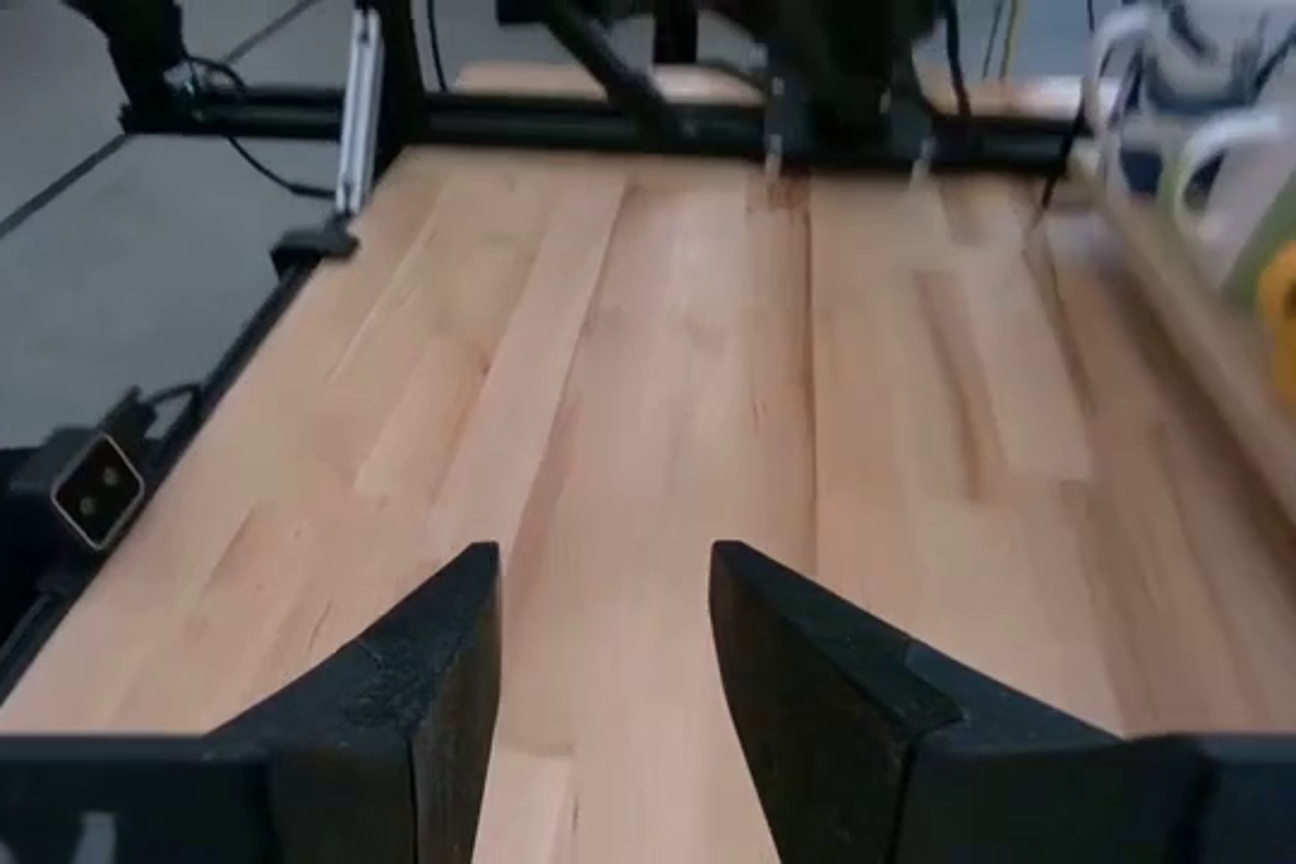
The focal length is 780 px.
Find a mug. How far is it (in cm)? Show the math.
Position in the image: (1254, 214)
Edges: (1239, 111), (1239, 303)
Span in the image = 303 - 111 = 192 px
True span ~ 9.4 cm
Distance from the camera = focal length * true span / span in the image = 780 * 9.4 / 192 = 38.2 cm
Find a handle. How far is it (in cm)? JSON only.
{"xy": [1119, 34], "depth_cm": 44.1}
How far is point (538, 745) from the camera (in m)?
0.303
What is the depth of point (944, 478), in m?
0.386
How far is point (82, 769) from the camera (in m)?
0.034
